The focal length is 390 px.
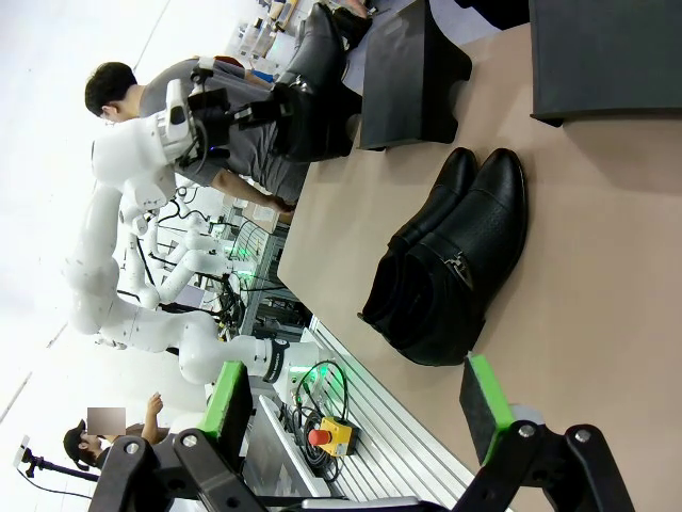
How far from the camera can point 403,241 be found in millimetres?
467

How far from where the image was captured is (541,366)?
0.345 meters

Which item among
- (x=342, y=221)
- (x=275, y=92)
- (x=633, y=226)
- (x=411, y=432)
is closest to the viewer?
(x=633, y=226)

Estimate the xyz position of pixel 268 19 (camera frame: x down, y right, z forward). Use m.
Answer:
(-2.156, -0.653, 2.905)

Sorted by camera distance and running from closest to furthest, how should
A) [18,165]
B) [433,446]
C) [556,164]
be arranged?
1. [556,164]
2. [433,446]
3. [18,165]

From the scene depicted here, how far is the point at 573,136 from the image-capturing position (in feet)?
1.190

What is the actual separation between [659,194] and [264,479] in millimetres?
1198

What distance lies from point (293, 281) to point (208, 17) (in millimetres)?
2922

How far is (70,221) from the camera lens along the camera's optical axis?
2.751 meters

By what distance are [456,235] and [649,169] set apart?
0.222 meters

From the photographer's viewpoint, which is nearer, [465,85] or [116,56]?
[465,85]

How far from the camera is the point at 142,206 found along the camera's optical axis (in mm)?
568

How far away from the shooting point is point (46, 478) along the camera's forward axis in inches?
61.84

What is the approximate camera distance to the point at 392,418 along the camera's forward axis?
75.1 cm

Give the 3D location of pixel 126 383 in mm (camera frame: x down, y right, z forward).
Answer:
(1032, -1854, 2854)

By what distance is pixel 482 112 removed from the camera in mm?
517

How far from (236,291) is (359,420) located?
1436mm

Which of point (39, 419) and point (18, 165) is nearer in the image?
point (39, 419)

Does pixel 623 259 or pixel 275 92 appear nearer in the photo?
pixel 623 259

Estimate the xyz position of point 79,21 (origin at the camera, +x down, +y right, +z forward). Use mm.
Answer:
(-2086, -2268, 2291)

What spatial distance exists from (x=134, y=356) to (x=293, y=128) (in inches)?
125.14

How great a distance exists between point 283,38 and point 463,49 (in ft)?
9.886

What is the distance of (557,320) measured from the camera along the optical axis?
342 mm
